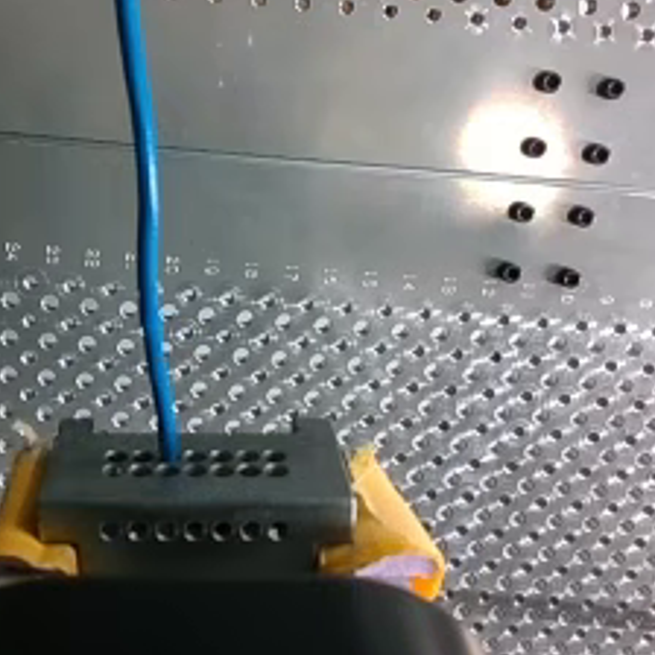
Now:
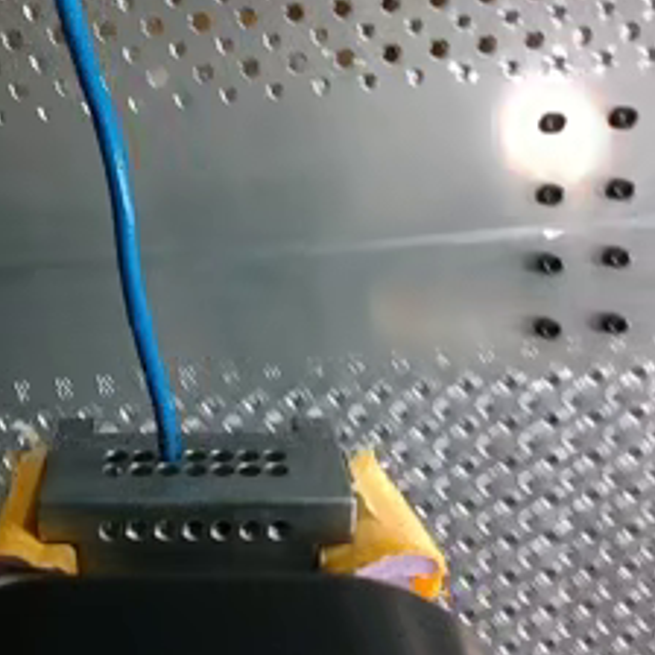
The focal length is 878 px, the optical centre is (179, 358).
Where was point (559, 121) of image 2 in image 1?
[554, 81]
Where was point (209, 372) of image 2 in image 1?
[192, 262]
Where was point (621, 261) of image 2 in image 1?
[584, 221]
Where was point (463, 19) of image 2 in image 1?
out of view
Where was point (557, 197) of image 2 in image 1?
[539, 151]
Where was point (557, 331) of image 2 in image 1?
[516, 277]
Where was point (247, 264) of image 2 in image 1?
[246, 165]
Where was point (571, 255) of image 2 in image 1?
[543, 208]
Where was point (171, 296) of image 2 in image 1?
[169, 184]
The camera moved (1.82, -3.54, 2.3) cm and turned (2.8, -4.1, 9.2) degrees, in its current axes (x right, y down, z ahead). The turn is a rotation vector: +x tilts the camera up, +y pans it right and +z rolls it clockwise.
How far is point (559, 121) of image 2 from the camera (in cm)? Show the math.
Match in image 1: (554, 81)
Lens distortion: small
With the camera's turn undone = (554, 81) rotated by (-2.8, 4.1, -9.2) degrees = (576, 57)
Shift in y = 57 − 121 = -64 px
Pixels from centre = 57 − 358 = -301 px
Depth = (focal length × move down − pixels from centre × move ahead) ÷ shift = (878 × (-3.54) − (-301) × 2.3) ÷ (-64) = (-3108.12 − (-692.3)) ÷ (-64) = -2415.82 ÷ (-64) = 37.7 cm
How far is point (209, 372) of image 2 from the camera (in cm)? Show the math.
Match in image 1: (192, 262)
Lens distortion: small
With the camera's turn undone = (192, 262) rotated by (-2.8, 4.1, -9.2) degrees = (242, 299)
Shift in y = 299 − 372 = -73 px
Pixels from centre = 299 − 358 = -59 px
Depth = (focal length × move down − pixels from centre × move ahead) ÷ shift = (878 × (-3.54) − (-59) × 2.3) ÷ (-73) = (-3108.12 − (-135.7)) ÷ (-73) = -2972.42 ÷ (-73) = 40.7 cm
